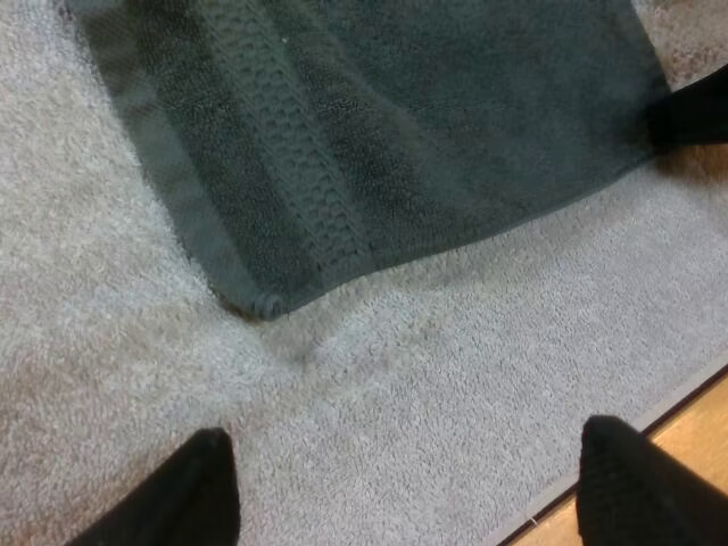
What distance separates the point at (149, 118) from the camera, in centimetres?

27.3 centimetres.

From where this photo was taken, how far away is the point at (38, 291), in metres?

0.248 metres.

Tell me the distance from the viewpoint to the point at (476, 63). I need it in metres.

0.335 metres.

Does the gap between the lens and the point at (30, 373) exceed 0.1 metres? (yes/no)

Yes.

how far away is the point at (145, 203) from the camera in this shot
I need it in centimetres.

26.7 centimetres.

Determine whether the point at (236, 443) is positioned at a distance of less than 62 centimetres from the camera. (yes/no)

Yes.

